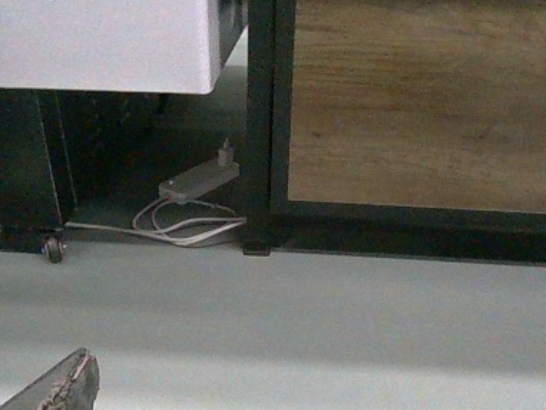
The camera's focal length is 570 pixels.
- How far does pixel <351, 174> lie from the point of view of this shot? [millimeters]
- 949 mm
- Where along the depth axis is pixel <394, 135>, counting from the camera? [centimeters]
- 91.5 cm
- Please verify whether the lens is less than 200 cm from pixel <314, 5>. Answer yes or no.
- yes
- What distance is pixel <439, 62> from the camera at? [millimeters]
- 866 mm
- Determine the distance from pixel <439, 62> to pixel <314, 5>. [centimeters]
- 20.3 cm
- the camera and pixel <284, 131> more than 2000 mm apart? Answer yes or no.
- no
